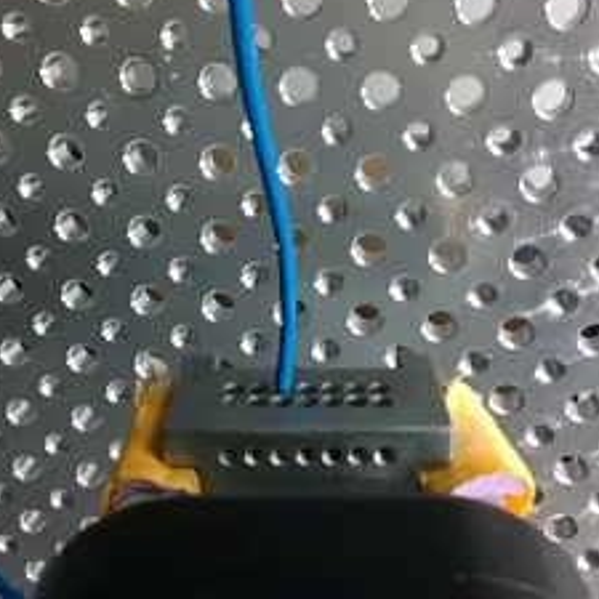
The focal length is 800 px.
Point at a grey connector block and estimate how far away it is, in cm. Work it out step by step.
Position in the image: (342, 437)
Edges: (166, 425), (448, 425)
Apparent size = 448 - 166 = 282 px
Physical size ~ 4.1 cm
Distance from the camera = focal length * physical size / apparent size = 800 * 4.1 / 282 = 11.6 cm
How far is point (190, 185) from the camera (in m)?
0.208
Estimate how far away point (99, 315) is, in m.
0.227
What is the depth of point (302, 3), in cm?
18.8
